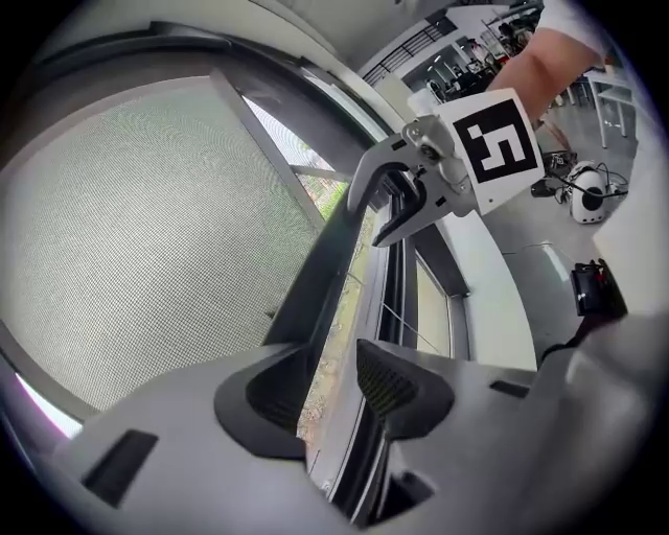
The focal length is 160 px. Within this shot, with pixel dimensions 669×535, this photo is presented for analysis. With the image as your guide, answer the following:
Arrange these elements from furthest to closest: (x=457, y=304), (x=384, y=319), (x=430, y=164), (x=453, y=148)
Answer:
1. (x=457, y=304)
2. (x=384, y=319)
3. (x=430, y=164)
4. (x=453, y=148)

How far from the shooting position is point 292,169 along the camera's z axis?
0.489 metres

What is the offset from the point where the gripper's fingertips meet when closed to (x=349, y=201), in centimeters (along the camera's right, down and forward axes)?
(1.1, -12.8, 6.4)

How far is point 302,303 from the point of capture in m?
0.110

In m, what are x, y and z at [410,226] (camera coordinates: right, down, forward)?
(0.087, -0.044, 0.165)

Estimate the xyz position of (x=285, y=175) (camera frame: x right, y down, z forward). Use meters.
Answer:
(-0.165, -0.318, 0.498)

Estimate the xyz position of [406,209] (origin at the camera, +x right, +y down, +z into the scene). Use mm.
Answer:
(83, -63, 164)

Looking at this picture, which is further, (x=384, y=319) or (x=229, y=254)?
(x=229, y=254)

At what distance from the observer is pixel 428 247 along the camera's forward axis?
589 mm

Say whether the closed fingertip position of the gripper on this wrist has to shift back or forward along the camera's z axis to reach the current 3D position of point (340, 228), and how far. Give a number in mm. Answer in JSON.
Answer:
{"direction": "forward", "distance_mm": 33}

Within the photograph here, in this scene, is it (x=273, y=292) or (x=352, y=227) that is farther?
(x=273, y=292)

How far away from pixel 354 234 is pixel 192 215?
1.185 ft

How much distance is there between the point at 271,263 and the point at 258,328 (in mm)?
183

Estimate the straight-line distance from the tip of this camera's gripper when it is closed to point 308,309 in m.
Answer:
0.033

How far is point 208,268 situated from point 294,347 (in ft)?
1.089

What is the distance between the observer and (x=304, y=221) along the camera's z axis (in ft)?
1.923

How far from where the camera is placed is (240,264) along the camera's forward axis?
364mm

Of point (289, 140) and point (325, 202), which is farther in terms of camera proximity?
point (325, 202)

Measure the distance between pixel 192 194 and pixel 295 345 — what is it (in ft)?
1.330

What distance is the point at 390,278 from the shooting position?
9.67 inches

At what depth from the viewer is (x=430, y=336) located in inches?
23.00

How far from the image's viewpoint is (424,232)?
21.62 inches

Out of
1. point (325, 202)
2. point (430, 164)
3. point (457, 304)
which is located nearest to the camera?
point (430, 164)

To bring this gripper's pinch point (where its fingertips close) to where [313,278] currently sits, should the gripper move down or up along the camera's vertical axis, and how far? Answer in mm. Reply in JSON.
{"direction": "up", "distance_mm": 43}

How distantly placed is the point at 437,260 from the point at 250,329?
2.439ft

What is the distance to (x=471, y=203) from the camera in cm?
12.1

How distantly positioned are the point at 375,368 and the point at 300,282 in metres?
0.075
